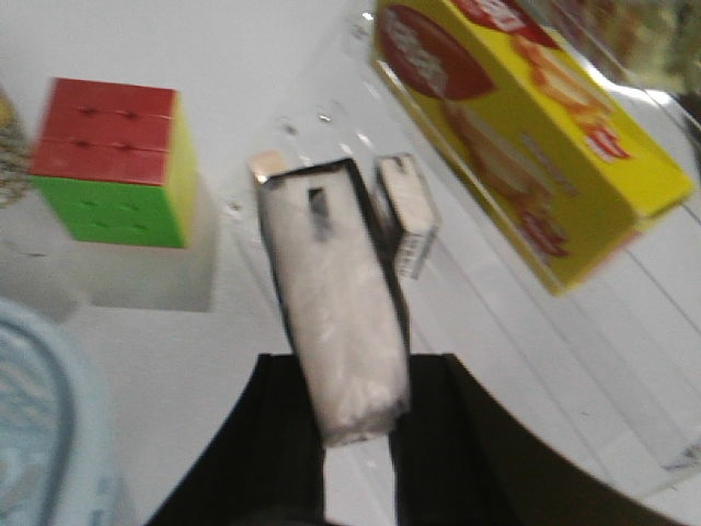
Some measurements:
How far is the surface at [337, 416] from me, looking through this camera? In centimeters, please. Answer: Its depth is about 9 centimeters.
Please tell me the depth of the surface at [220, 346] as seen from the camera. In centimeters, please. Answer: Its depth is about 41 centimeters.
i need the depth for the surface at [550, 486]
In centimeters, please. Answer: 7 centimeters, roughly.
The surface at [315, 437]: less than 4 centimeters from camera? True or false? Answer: False
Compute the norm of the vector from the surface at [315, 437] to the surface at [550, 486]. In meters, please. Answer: 0.04 meters
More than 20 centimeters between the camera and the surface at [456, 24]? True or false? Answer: True
